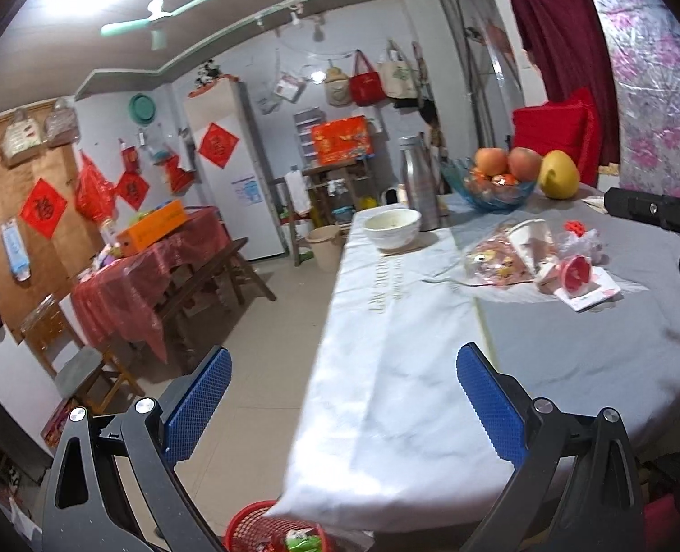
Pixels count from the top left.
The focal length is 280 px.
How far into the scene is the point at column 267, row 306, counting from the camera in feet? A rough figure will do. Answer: Approximately 6 ft.
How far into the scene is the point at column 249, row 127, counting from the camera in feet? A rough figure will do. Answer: Approximately 7 ft.
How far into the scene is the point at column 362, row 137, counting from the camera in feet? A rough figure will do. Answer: Approximately 6 ft.
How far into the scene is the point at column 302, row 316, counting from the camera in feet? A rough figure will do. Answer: Approximately 6 ft.
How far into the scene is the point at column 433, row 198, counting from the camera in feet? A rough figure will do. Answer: Approximately 2 ft.
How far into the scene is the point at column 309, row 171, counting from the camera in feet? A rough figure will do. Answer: Approximately 7 ft.
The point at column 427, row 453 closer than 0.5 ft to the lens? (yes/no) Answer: No
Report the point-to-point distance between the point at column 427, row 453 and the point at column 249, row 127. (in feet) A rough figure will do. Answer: About 9 ft, straight-line.
